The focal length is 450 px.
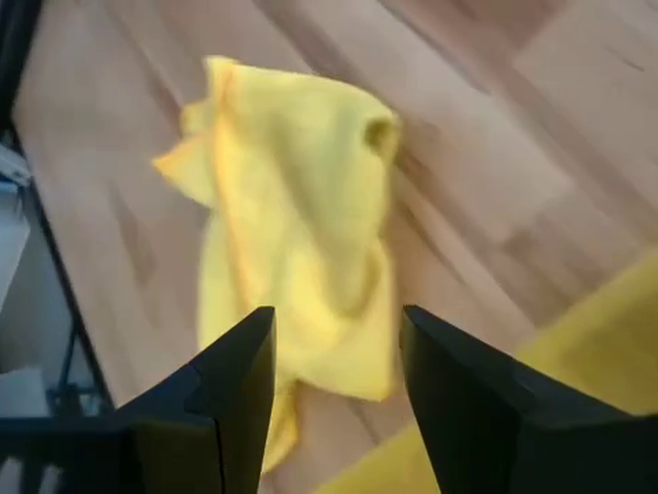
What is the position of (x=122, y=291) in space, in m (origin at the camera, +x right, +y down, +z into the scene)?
(-0.167, 0.036, 0.346)

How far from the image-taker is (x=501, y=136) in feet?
0.561

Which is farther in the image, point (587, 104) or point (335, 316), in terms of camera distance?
point (335, 316)

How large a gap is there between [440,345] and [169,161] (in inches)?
8.72

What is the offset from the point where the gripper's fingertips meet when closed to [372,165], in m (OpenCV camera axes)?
(0.014, -0.052, 0.071)

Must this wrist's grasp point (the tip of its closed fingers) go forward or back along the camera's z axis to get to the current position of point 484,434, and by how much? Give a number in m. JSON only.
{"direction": "back", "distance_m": 0.041}

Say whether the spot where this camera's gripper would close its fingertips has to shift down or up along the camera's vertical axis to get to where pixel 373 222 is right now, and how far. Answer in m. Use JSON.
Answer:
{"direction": "up", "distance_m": 0.029}

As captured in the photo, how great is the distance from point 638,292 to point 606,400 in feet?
0.121

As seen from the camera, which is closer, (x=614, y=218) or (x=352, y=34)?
(x=614, y=218)

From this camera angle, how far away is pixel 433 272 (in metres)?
0.188

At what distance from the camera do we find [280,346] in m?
0.203

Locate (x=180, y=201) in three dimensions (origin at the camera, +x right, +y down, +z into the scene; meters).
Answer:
(-0.102, -0.031, 0.297)

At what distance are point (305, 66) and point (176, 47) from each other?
0.123 meters

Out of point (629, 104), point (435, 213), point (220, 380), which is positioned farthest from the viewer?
point (435, 213)

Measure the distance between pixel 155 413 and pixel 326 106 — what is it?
0.160 m

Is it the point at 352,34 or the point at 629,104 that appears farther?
the point at 352,34

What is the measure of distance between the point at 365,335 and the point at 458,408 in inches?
4.55

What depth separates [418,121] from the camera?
0.191 meters

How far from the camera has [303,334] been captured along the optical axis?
0.651 feet

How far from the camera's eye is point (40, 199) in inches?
17.81

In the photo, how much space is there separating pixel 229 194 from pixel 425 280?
10.4 cm

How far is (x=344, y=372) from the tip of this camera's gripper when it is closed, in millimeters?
91

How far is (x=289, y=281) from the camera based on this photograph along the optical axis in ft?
0.658

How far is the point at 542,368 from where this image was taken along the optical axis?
163 mm

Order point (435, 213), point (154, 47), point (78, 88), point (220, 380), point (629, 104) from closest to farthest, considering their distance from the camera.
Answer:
point (220, 380) < point (629, 104) < point (435, 213) < point (154, 47) < point (78, 88)

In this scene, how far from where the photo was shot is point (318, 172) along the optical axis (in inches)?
7.64

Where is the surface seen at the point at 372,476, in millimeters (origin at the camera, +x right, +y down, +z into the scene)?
(20, 107, 207)
